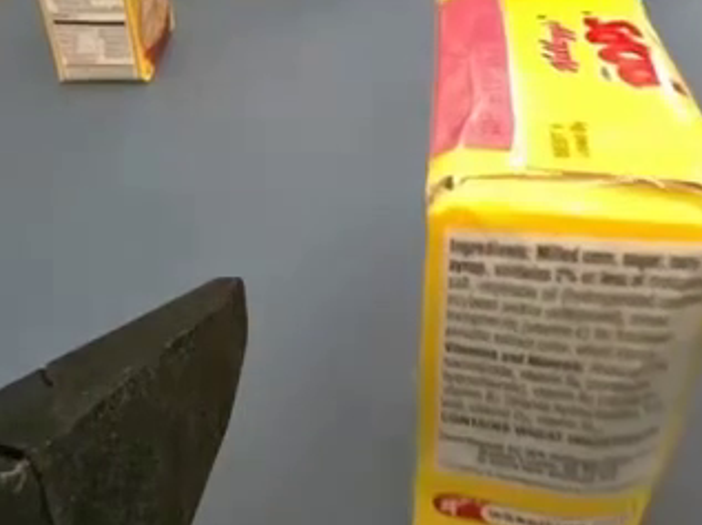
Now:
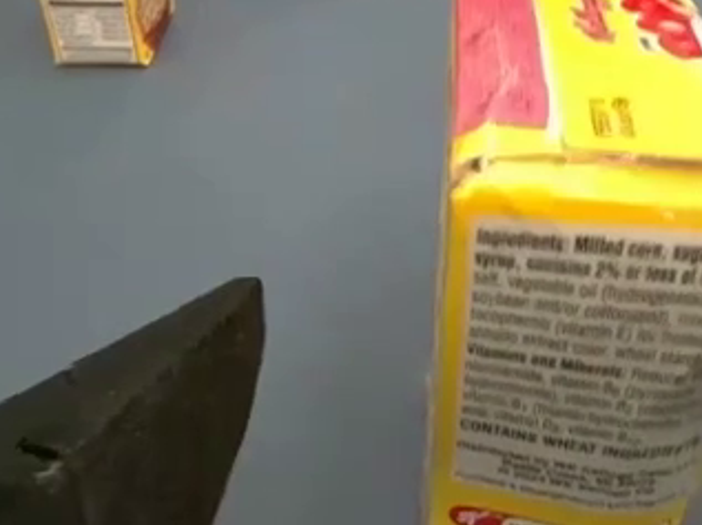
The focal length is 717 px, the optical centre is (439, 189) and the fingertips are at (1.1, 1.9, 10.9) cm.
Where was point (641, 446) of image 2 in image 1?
[602, 435]
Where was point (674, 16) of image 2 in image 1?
[634, 47]
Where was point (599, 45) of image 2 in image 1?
[562, 74]
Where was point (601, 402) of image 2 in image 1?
[565, 394]
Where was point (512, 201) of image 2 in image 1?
[479, 215]
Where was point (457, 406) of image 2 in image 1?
[437, 400]
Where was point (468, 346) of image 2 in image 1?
[445, 345]
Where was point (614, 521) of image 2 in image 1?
[582, 506]
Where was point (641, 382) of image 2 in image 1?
[599, 376]
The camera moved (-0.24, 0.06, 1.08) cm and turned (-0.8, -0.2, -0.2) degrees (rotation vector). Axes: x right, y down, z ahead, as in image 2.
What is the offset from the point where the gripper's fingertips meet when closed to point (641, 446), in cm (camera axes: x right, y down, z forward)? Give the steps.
In image 1: (602, 435)
Lens distortion: small
With the camera's turn undone = (602, 435) rotated by (0.8, 0.2, 0.2) degrees = (603, 425)
Shift in x = 603 - 641 = -38 px
Pixels from centre = 603 - 439 = 164 px
Depth = (focal length × move right - pixels from centre × move ahead) / shift = (717 × (-0.24) - 164 × 1.08) / (-38) = (-172.08 - 177.12) / (-38) = -349.2 / (-38) = 9.2 cm
Right of the camera = (x - centre x) × depth / focal length = (641 - 439) × 9.2 / 717 = 2.6 cm
Down from the camera = (y - centre y) × depth / focal length = (446 - 189) × 9.2 / 717 = 3.3 cm
Offset = (right, down, depth) - fingertips = (2.6, 3.3, 9.2) - (1.1, 1.9, 10.9) = (1.5, 1.4, -1.7) cm
Between the fingers? yes
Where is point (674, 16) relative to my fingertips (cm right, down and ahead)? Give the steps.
In image 1: (634, 47)
Lens distortion: small
With the camera's turn undone = (634, 47) rotated by (0.8, 0.2, 0.2) degrees = (638, 37)
Shift in x = 638 - 674 = -36 px
Pixels from centre = 638 - 439 = 199 px
Depth = (focal length × move right - pixels from centre × move ahead) / shift = (717 × (-0.24) - 199 × 1.08) / (-36) = (-172.08 - 214.92) / (-36) = -387 / (-36) = 10.8 cm
Right of the camera = (x - centre x) × depth / focal length = (674 - 439) × 10.8 / 717 = 3.5 cm
Down from the camera = (y - centre y) × depth / focal length = (16 - 189) × 10.8 / 717 = -2.6 cm
Offset = (right, down, depth) - fingertips = (3.5, -2.6, 10.8) - (1.1, 1.9, 10.9) = (2.4, -4.5, -0.1) cm
Between the fingers? no
